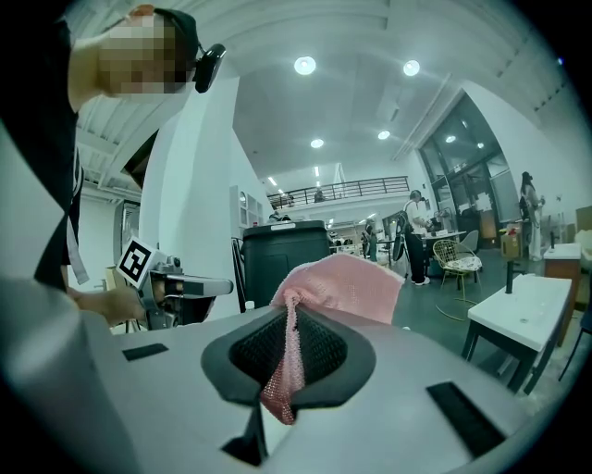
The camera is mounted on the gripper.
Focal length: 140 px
- Depth of the surface at 231,302 from the viewer, in centimetres? Reply in plain English.
- Maybe 56.3 cm.
- camera distance: the surface at 288,263 less than the scrubber near 348,280?
- No
- Answer this for the image: the surface at 259,272 closer to the camera than the surface at 306,277?
- No
- Distance of the surface at 330,317 from camera < 17 cm?
- Yes
- Please report the distance between the lens and the surface at 372,288. Use centimetres. Reply in plain English.
- It's about 10.4 cm away.
- Can you tell how far the surface at 394,295 is from the camera, in centimetres? Reply in plain English.
- Roughly 10.0 cm from the viewpoint.
- how far away is the surface at 394,295 from the scrubber near 348,280
Use centimetres. Reply in plain English.
- They're about 4.5 cm apart.
